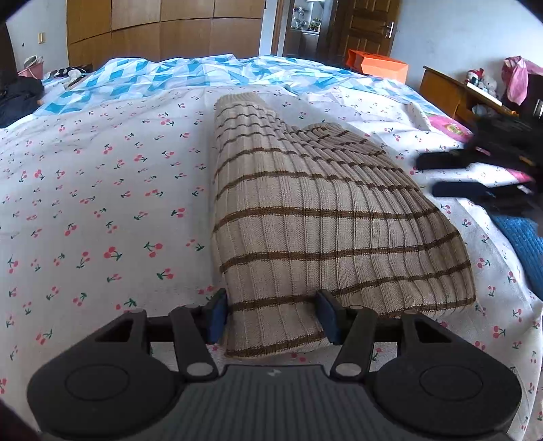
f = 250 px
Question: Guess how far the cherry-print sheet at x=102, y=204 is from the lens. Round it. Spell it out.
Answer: Twenty-one centimetres

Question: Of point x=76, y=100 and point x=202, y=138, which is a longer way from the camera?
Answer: Point x=76, y=100

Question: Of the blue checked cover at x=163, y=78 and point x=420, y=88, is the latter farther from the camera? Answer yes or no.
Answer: Yes

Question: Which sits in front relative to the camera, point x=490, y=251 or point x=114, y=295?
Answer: Point x=114, y=295

